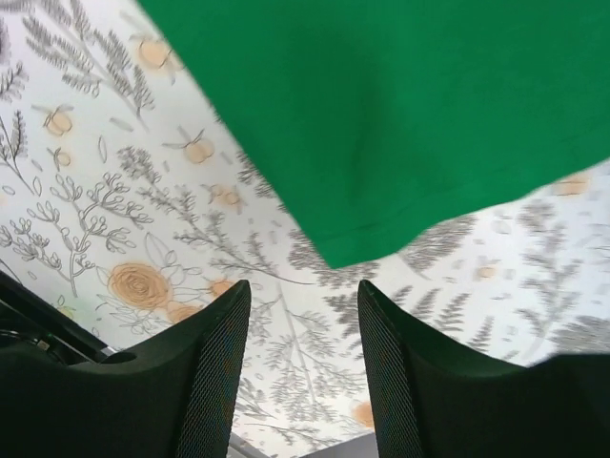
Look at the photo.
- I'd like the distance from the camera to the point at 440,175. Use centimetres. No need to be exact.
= 19
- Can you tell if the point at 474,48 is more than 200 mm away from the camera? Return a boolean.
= False
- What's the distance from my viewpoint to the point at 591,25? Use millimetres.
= 153
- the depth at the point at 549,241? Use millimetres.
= 214
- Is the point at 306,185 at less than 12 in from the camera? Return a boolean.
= True
